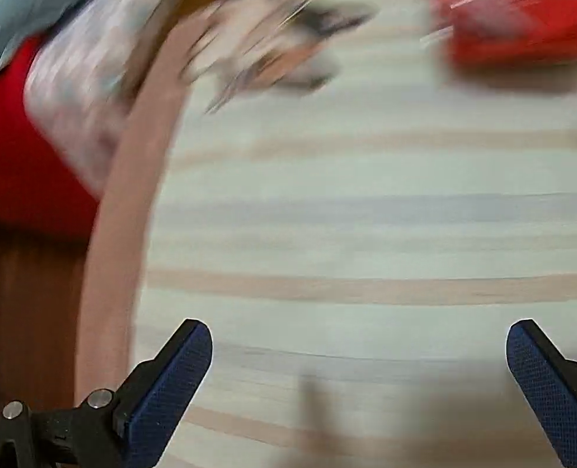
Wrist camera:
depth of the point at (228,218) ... 8.6 in
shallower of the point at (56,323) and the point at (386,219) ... the point at (386,219)
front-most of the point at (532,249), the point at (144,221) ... the point at (532,249)
